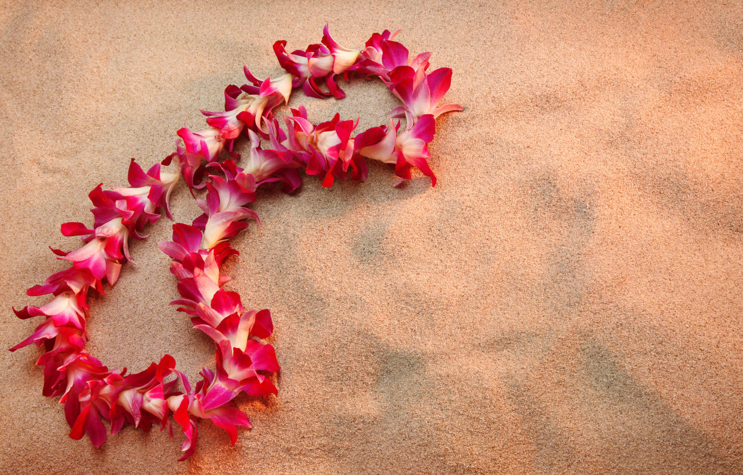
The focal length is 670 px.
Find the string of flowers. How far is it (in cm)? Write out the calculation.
Location: (215, 233)
Endpoints: (66, 416), (396, 33)
Size in the image = √((396 - 66)² + (416 - 33)²) = 506 px
Actual size ≈ 46.1 cm
Distance = focal length × actual size / size in the image = 670 × 46.1 / 506 = 61.0 cm
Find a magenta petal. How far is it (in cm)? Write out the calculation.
Location: (229, 420)
Endpoints: (210, 410), (249, 426)
Size in the image = √((249 - 210)² + (426 - 410)²) = 42 px
Actual size ≈ 3.4 cm
Distance = focal length × actual size / size in the image = 670 × 3.4 / 42 = 54.2 cm
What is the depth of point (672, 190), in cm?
61.4
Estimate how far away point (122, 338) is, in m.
0.590
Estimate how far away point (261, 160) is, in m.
0.636
